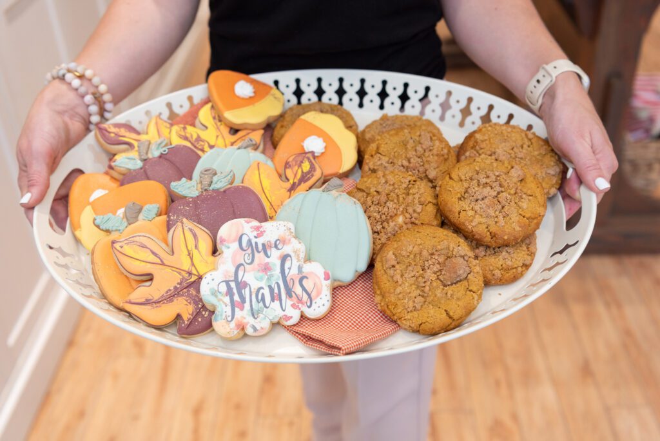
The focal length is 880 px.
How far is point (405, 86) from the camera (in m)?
0.937
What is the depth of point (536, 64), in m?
0.859
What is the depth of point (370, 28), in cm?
88.8
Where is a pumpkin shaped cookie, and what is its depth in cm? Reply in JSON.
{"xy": [330, 229], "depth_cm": 74.3}
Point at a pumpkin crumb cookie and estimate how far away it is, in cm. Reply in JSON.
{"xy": [428, 279], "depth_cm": 72.8}
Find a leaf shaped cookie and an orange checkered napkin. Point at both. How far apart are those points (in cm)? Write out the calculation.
Leaf shaped cookie: pixel (169, 277), depth ≈ 71.8 cm
Orange checkered napkin: pixel (347, 316), depth ≈ 72.4 cm
Difference in the image plane ≈ 14.9 cm
Depth difference = 72.4 - 71.8 = 0.6 cm
Total distance = √(difference in the image plane² + depth difference²) = √(14.9² + 0.6²) = 14.9 cm
